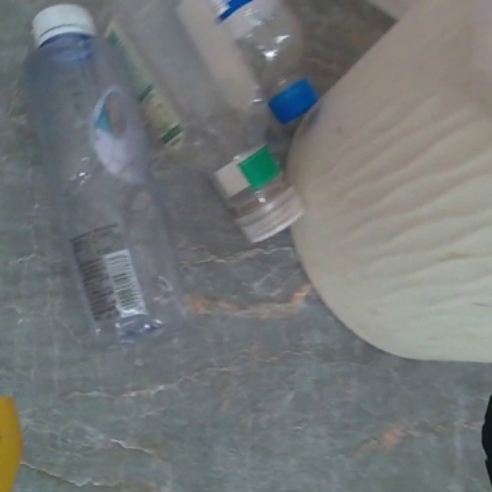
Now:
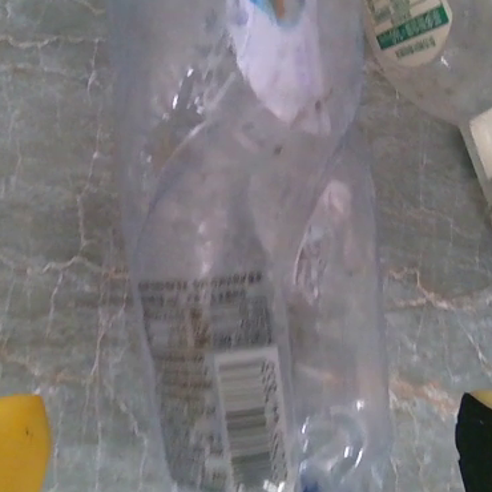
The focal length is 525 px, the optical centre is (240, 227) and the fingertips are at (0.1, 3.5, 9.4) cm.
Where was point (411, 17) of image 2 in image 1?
[170, 129]
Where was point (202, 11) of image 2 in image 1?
[81, 137]
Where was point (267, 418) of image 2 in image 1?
[128, 276]
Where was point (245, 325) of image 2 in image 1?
[114, 243]
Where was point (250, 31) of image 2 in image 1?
[101, 142]
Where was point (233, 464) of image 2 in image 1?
[118, 295]
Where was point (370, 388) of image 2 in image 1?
[168, 267]
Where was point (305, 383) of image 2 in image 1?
[142, 267]
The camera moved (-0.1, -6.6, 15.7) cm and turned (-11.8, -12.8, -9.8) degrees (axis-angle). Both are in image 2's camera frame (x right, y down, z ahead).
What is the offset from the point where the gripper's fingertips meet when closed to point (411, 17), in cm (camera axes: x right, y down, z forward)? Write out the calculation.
Same point in image 1: (170, 129)
Lens distortion: small
Without the rotation = (170, 129) rotated by (11.8, 12.8, 9.8) degrees = (316, 10)
Shift in x = 316 − 411 = -95 px
Pixels from centre = 316 − 240 = 76 px
Depth = (focal length × move right − pixels from centre × move ahead) / shift = (525 × (-0.1) − 76 × 15.7) / (-95) = (-52.5 − 1193.2) / (-95) = -1245.7 / (-95) = 13.1 cm
Right of the camera = (x − centre x) × depth / focal length = (411 − 240) × 13.1 / 525 = 4.3 cm
Down from the camera = (y − centre y) × depth / focal length = (17 − 227) × 13.1 / 525 = -5.2 cm
From the fingertips = (right, down, depth) − fingertips = (4.3, -5.2, 13.1) − (0.1, 3.5, 9.4) = (4.2, -8.7, 3.7) cm
Would the fingertips close on that exact spot? no
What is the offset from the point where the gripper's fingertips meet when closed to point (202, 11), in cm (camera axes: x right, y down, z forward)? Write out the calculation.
Same point in image 1: (81, 137)
Lens distortion: small, but the parallax is too slight for a reliable depth
Estimated depth ≈ 9.9 cm
Right of the camera = (x − centre x) × depth / focal length = (202 − 240) × 9.9 / 525 = -0.7 cm
Down from the camera = (y − centre y) × depth / focal length = (11 − 227) × 9.9 / 525 = -4.1 cm
From the fingertips = (right, down, depth) − fingertips = (-0.7, -4.1, 9.9) − (0.1, 3.5, 9.4) = (-0.8, -7.6, 0.5) cm
Would the fingertips close on that exact spot? no
